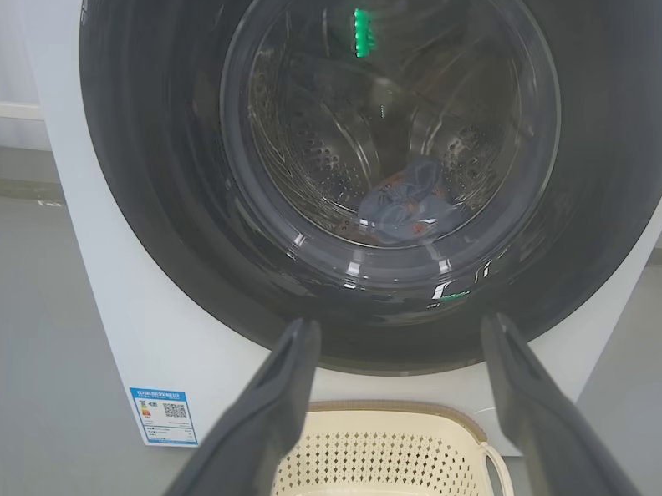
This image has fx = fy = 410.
Question: Tell me how far into the scene the point at [572, 154] sits, measured from the camera. Don't use digits.
Answer: thirty-two centimetres

Question: Along the viewing direction, how far away is the point at [58, 210]? Don't use digits.
Answer: one hundred fourteen centimetres

Question: What is the depth value of the point at [642, 210]? Don't use digits.
Answer: thirty-one centimetres

Question: Which is farther away in this picture, the point at [538, 240] or the point at [629, 95]?
Answer: the point at [538, 240]

Question: Give me the direct distance from the point at [642, 210] to the point at [428, 7]. Don't use digits.
Answer: twenty-five centimetres

Question: the depth at the point at [428, 7]? Don't use digits.
Answer: thirty-three centimetres

